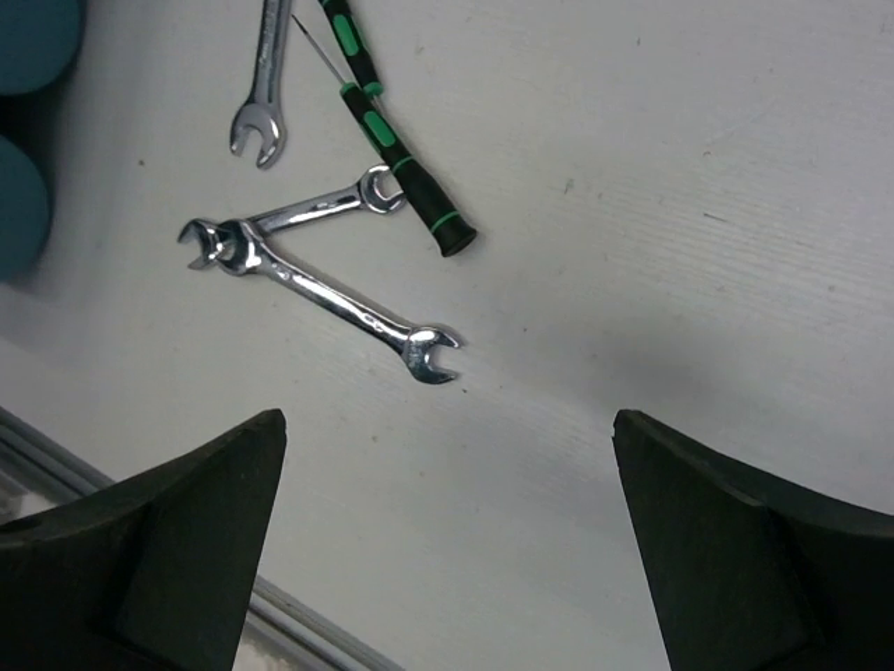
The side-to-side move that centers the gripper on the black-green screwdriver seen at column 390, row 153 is 3 cm left.
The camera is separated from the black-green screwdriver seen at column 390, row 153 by 26 cm.
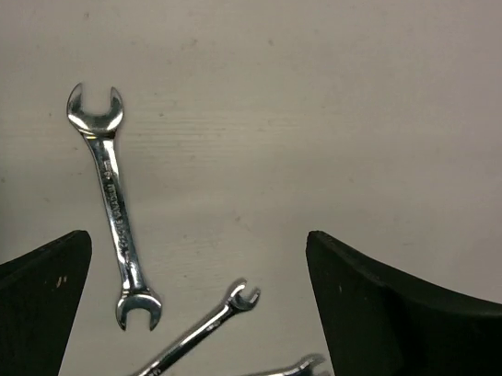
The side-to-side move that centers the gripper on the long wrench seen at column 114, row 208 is 6 cm left.
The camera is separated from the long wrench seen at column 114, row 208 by 26 cm.
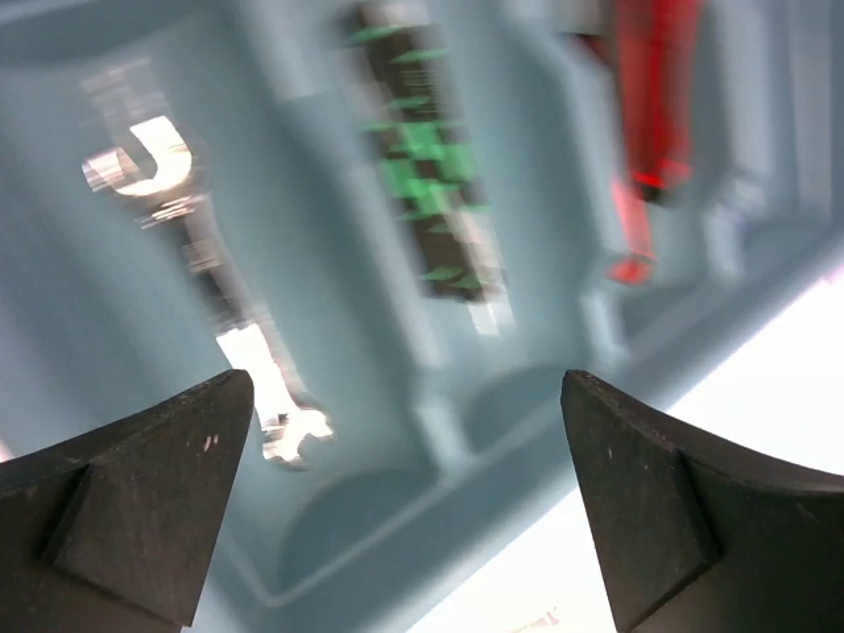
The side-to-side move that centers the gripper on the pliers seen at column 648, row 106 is 14 cm right.
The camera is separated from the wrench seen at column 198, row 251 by 24 cm.
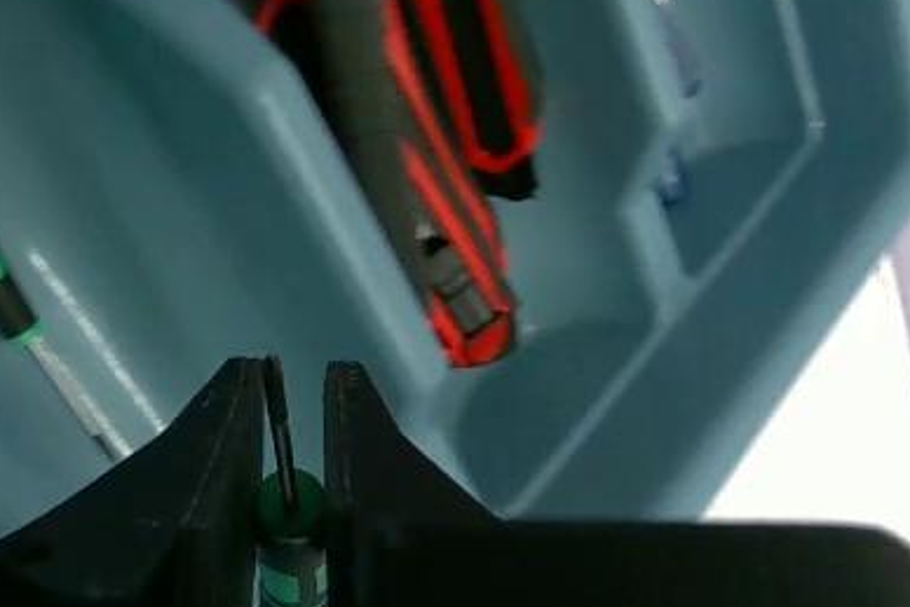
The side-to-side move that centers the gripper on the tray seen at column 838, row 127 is 21 cm right.
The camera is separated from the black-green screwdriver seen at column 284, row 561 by 12 cm.
